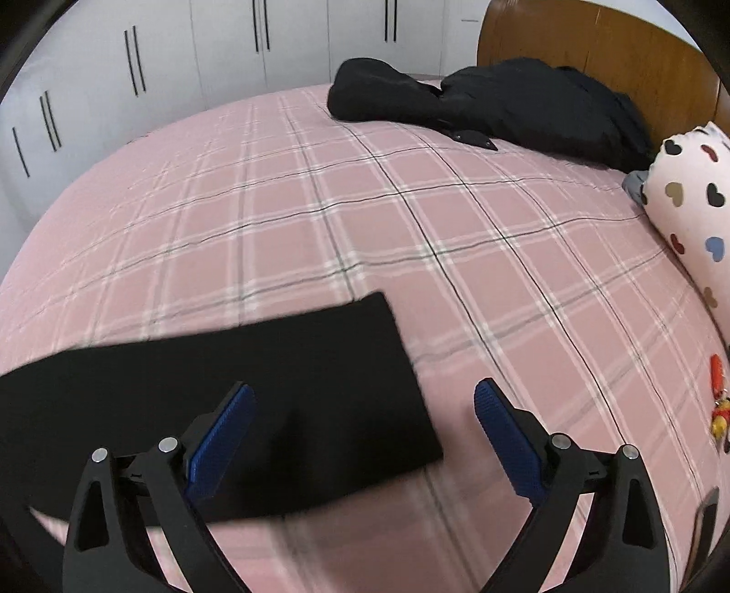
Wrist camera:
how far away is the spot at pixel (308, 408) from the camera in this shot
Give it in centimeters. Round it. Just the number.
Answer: 15
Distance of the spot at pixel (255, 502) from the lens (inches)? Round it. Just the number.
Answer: 5
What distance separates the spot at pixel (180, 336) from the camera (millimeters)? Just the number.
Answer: 175
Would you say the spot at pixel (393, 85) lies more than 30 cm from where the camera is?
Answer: Yes.
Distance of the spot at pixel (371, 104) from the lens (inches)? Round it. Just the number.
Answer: 16
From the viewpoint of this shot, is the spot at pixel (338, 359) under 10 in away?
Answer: Yes.
